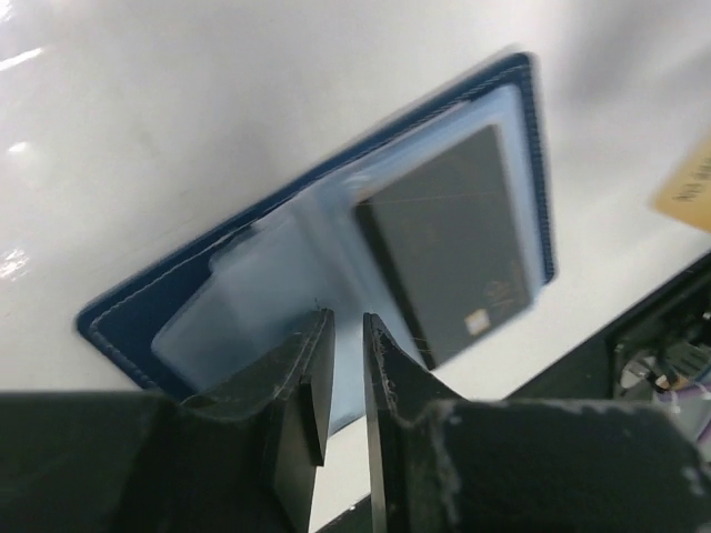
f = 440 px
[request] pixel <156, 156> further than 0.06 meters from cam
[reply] Yes.
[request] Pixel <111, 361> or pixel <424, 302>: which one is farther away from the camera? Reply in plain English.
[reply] Looks like pixel <424, 302>.
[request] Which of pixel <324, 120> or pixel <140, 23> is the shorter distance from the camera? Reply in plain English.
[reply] Pixel <140, 23>, it seems.
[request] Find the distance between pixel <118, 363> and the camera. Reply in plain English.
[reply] The camera is 0.129 meters from pixel <118, 363>.
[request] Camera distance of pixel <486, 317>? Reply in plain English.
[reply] 0.180 meters.
